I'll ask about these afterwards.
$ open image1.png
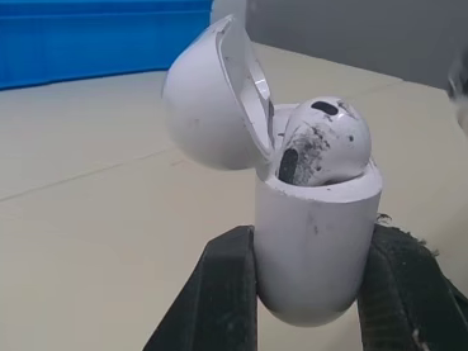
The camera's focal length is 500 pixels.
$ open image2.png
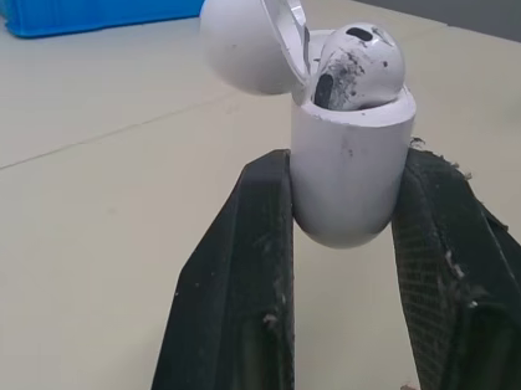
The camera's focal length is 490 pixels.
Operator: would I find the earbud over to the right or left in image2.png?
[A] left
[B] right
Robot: B
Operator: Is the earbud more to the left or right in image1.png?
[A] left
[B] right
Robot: B
